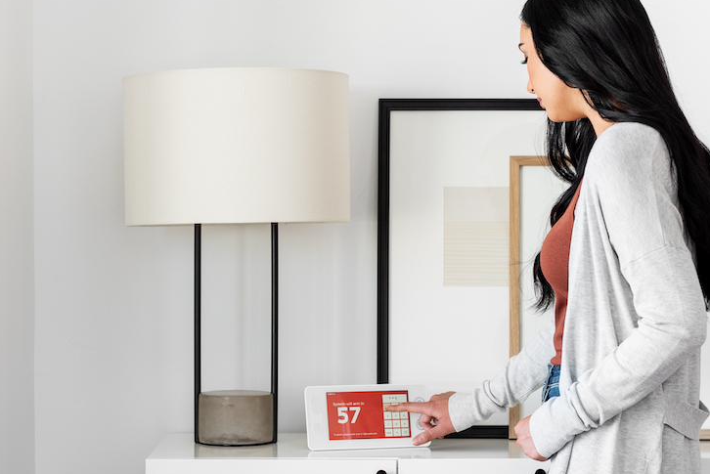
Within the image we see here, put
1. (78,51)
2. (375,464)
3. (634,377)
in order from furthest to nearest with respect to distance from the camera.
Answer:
1. (78,51)
2. (375,464)
3. (634,377)

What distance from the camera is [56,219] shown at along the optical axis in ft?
6.29

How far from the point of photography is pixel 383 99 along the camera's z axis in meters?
1.90

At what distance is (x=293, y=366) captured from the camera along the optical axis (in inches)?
76.2

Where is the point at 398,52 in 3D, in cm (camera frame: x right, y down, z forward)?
(9, -39, 192)

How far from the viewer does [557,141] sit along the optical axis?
153 cm

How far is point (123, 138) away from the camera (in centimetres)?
180

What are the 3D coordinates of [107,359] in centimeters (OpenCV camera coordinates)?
(-51, 25, 193)

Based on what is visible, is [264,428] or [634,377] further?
[264,428]

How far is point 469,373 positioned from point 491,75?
617 mm

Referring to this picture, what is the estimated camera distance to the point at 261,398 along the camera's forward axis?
1.72 metres

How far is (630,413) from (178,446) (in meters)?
0.88

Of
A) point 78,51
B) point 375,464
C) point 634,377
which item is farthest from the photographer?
point 78,51

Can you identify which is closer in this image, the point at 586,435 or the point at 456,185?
the point at 586,435

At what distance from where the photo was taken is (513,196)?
6.17 ft

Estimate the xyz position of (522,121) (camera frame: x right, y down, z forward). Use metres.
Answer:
(0.34, -0.24, 1.89)

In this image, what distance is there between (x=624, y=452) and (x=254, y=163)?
0.74 metres

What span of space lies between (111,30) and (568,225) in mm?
1083

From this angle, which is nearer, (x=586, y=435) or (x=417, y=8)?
(x=586, y=435)

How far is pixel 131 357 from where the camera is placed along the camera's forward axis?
1937mm

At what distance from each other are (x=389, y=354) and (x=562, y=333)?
59 centimetres

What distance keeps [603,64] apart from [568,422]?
0.48 m

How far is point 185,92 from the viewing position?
1.58 meters
